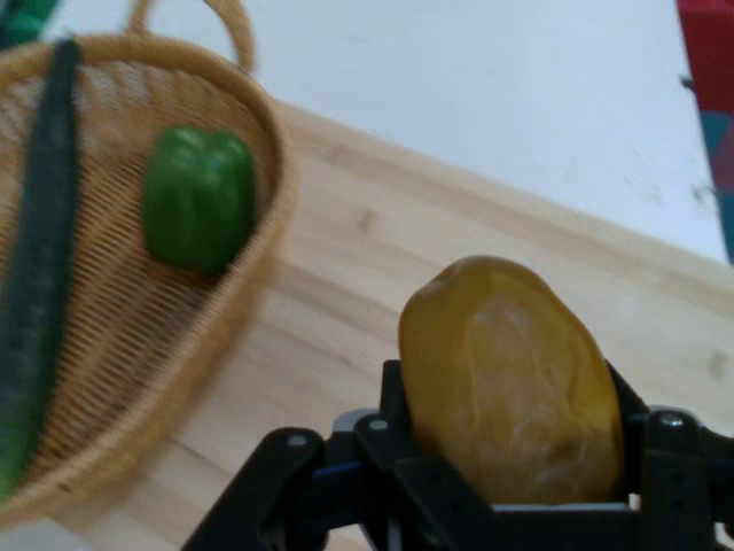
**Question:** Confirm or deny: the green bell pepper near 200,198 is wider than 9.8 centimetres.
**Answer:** No.

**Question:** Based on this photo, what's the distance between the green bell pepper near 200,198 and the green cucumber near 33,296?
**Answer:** 11 centimetres.

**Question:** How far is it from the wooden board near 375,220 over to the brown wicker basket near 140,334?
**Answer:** 18 centimetres.

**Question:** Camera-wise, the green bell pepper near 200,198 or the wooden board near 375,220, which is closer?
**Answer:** The green bell pepper.

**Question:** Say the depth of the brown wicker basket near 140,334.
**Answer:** 45 centimetres.

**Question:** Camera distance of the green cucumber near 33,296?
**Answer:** 37 centimetres.

